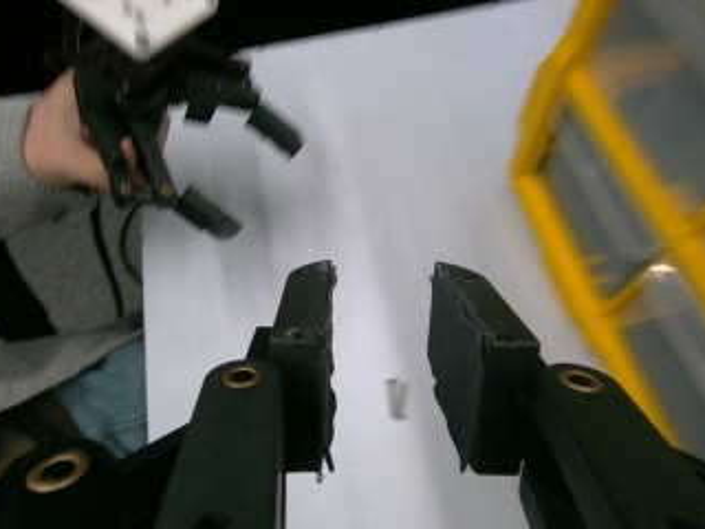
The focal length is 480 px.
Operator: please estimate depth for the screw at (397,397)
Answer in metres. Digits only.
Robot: 0.321
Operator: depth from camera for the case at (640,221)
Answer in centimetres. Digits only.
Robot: 25.8
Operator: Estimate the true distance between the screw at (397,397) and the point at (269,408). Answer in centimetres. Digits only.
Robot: 27.2
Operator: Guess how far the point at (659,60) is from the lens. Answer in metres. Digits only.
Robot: 0.233
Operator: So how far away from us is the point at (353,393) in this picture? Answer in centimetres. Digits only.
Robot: 32.3
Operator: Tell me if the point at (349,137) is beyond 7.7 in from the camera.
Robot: yes
